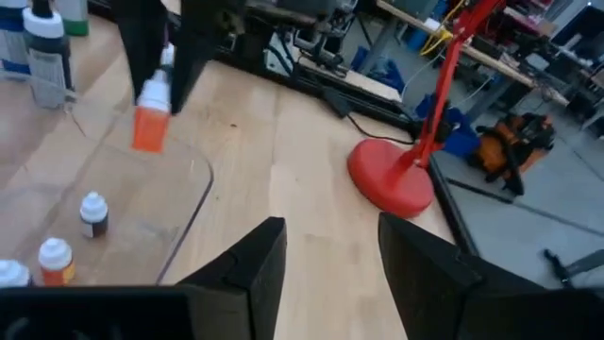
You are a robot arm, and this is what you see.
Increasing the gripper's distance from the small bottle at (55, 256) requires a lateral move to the right.
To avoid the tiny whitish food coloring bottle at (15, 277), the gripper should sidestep right.
